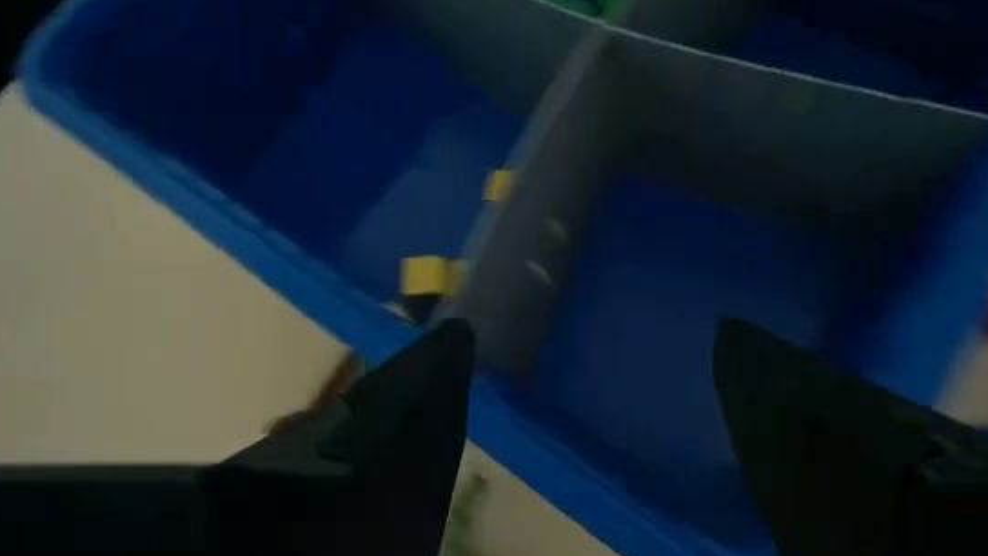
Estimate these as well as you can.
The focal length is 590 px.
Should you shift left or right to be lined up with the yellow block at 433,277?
left

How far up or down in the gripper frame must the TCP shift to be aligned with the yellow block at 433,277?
down 120 mm

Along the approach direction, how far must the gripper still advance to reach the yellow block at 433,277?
312 mm

